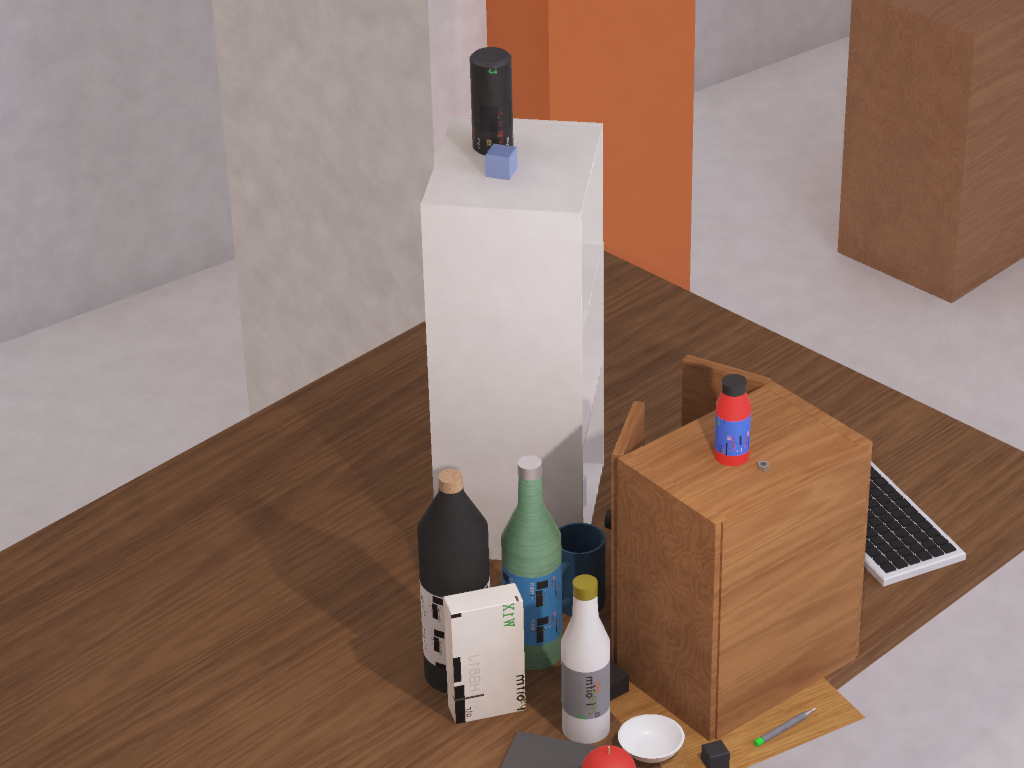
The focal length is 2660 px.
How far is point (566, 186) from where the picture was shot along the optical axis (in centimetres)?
335.6

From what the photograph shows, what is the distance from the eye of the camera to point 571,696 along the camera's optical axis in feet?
10.732

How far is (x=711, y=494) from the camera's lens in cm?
316.7

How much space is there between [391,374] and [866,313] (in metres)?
2.037

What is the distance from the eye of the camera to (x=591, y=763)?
3194 millimetres

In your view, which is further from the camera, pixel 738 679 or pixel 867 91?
pixel 867 91

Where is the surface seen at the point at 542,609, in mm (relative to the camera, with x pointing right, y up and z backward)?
(39, -286, -3374)

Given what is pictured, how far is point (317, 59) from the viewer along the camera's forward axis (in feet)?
15.346

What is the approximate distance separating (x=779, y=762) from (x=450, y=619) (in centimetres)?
150.0

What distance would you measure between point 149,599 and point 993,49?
2658 millimetres

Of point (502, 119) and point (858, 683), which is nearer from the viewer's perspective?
point (502, 119)

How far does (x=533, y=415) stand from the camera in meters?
3.479

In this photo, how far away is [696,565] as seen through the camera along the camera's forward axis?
318.1 centimetres

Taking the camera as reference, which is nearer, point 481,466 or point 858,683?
point 481,466

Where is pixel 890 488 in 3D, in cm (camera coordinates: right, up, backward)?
(52.8, -14.6, -371.0)

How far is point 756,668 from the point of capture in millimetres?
3294

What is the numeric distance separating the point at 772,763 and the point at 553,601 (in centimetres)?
134.2
